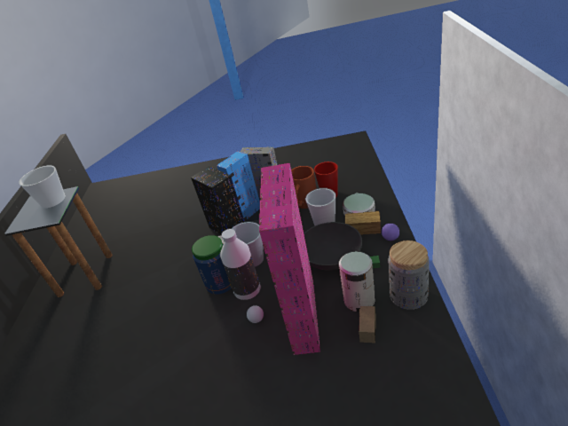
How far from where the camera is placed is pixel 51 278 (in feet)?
3.613

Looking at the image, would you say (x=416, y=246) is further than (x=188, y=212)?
No

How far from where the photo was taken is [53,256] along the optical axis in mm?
1283

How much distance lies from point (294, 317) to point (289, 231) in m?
0.209

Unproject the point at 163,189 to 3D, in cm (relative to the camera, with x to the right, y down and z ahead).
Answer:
(-41.4, -8.1, 147.6)

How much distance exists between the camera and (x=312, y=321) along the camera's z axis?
0.813 metres

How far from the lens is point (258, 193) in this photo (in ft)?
4.212

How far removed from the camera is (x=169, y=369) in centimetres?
90.0

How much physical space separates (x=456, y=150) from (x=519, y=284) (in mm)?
483

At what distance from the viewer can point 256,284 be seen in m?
1.013

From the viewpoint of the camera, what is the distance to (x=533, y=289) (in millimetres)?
1073

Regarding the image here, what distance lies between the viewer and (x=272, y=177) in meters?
0.790

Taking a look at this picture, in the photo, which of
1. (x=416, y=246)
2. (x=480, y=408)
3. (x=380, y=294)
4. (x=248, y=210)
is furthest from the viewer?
(x=248, y=210)

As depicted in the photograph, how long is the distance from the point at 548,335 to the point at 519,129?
19.17 inches

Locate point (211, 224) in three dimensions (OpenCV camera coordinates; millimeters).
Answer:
(-207, 34, 1232)

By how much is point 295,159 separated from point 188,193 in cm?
38.0

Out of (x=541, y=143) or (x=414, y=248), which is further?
(x=541, y=143)

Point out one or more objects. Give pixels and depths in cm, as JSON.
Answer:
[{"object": "bowl", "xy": [331, 244], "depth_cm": 110.6}, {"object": "jar", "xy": [211, 264], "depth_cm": 97.7}, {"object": "box", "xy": [217, 199], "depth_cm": 111.8}, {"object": "cup", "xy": [322, 211], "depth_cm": 110.2}]
